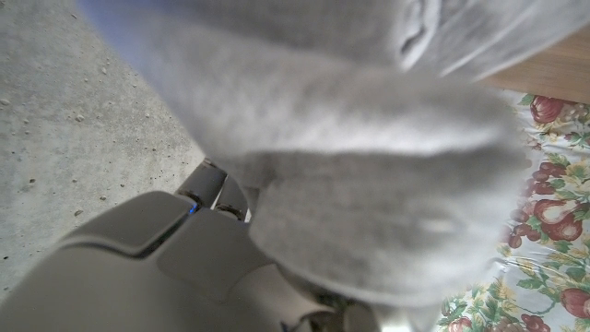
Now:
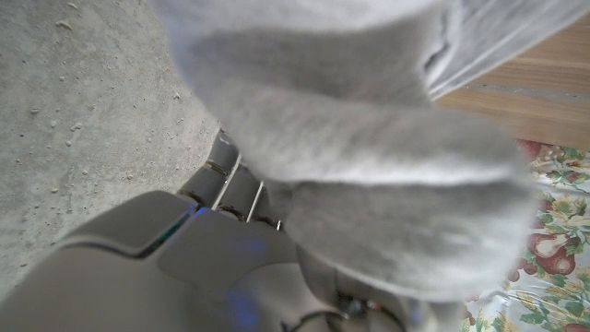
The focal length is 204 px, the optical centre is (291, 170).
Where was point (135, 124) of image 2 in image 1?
[79, 46]
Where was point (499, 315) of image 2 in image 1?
[495, 281]
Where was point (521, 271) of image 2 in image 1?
[523, 238]
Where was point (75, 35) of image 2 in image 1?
out of view
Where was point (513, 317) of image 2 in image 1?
[509, 283]
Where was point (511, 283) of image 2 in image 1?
[511, 250]
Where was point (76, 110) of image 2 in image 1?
out of view
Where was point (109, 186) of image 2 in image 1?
[48, 129]
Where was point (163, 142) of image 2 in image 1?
[124, 79]
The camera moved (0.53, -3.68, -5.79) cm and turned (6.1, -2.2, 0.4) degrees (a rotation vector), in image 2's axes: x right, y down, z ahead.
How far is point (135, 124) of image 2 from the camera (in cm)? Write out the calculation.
In image 1: (79, 46)
Lens distortion: small, but non-square pixels can throw off triangulation
Depth by eye ≈ 30.6 cm
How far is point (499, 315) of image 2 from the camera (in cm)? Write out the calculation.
In image 1: (495, 281)
Lens distortion: small, but non-square pixels can throw off triangulation
Depth by eye ≈ 52.9 cm
